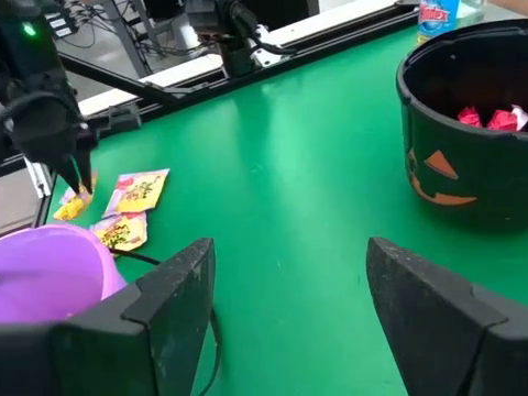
the packet at pixel column 120, row 230 forward distance from tips along the gripper's pointing direction: 0.312 metres.
the packet at pixel column 120, row 230 horizontal side vs hand: Left.
